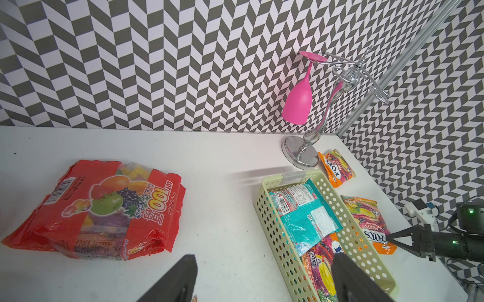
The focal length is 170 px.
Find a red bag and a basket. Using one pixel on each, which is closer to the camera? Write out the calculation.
Red bag: at (110, 213), depth ≈ 25.5 cm
Basket: at (357, 246), depth ≈ 41.5 cm
Comparison: 25.5 < 41.5
Closer: red bag
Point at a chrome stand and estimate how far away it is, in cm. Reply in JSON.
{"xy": [298, 149], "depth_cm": 64.3}
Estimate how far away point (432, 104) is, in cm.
64.1
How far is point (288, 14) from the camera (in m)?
0.391
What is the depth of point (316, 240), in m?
0.360
